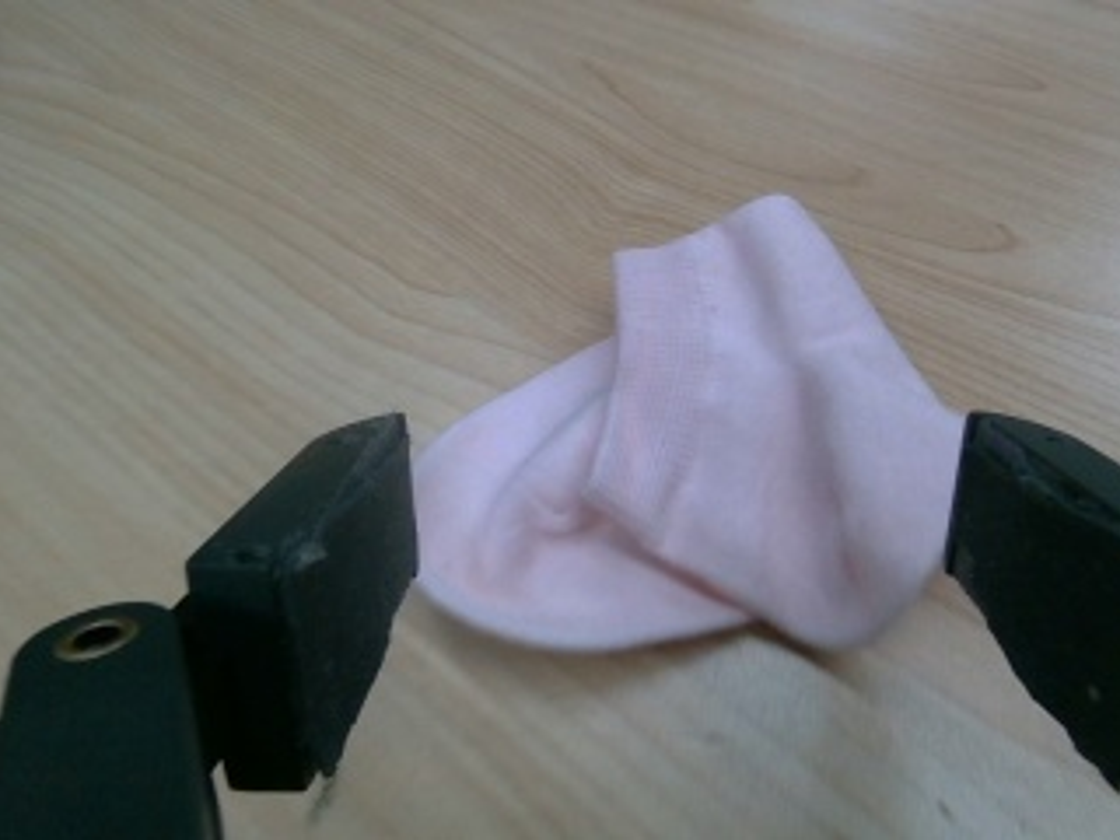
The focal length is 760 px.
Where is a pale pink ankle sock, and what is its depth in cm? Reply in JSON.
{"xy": [698, 488], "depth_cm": 14.4}
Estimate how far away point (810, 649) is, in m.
0.140
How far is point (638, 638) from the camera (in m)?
0.143
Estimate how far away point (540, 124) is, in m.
0.227
